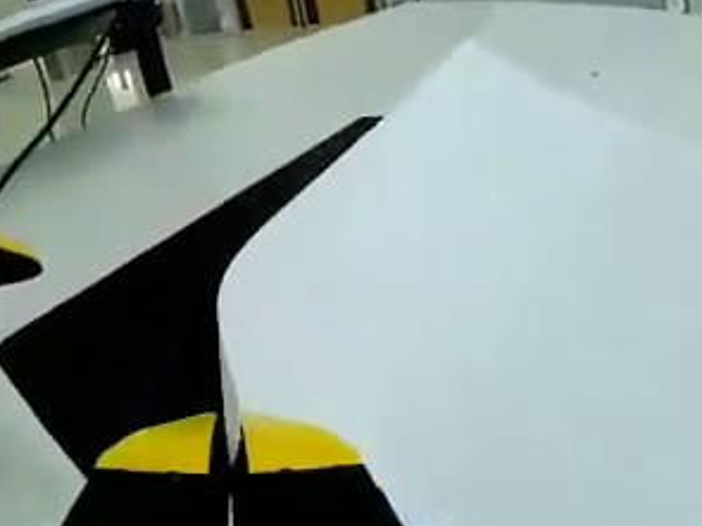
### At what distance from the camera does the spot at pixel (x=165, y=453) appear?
About 87 millimetres.

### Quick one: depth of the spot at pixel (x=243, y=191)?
About 309 millimetres from the camera.

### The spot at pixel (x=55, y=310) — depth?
It's roughly 217 millimetres from the lens.

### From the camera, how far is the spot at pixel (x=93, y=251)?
266 millimetres or so.

